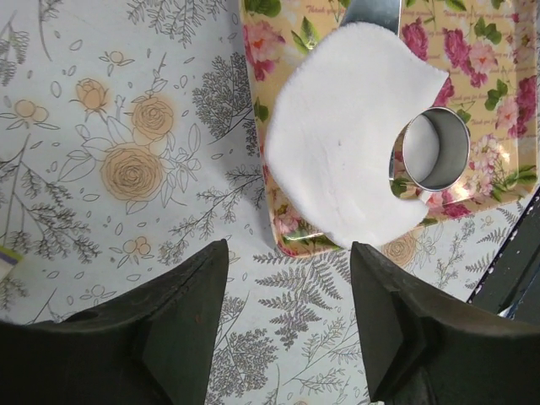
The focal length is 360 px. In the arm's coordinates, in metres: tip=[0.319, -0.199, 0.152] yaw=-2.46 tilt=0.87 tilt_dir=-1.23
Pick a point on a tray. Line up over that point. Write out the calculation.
Tray: at (473, 35)
Where the gripper would land: (225, 218)
Gap right in the image ≈ 0.234 m
Gap up in the image ≈ 0.166 m
Image right, in the arm's axes = (cos(yaw), sin(yaw)) = (cos(-2.46), sin(-2.46)) = (-0.777, -0.630)
Image up, in the arm's axes = (-sin(yaw), cos(yaw)) = (0.630, -0.777)
Move = gap right · image right + gap up · image up = 0.234 · (-0.777, -0.630) + 0.166 · (0.630, -0.777) = (-0.077, -0.276) m
Goal = tip + move = (0.319, -0.199) + (-0.077, -0.276) = (0.242, -0.475) m
Length of the move = √((-0.077)² + (-0.276)²) = 0.287 m
Already lined up (within 0.02 m)? 0.287 ≥ 0.02, so no
